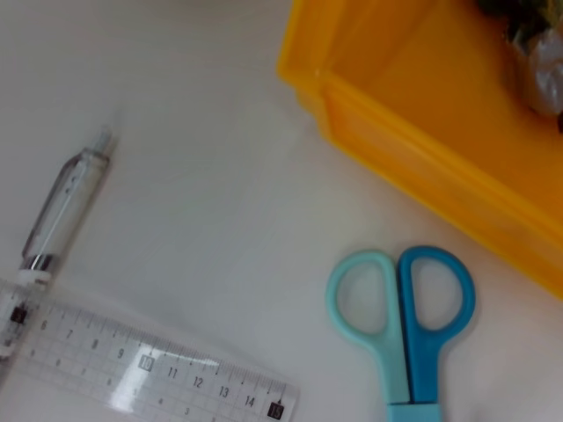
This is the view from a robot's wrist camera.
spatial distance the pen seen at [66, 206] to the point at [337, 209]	0.103 metres.
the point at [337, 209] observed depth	0.204 metres.
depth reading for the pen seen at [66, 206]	0.204 metres.
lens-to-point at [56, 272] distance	0.207 metres.
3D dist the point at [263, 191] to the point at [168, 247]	0.043 metres.
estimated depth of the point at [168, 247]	0.206 metres.
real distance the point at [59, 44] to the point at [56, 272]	0.096 metres.
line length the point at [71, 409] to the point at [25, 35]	0.154 metres.
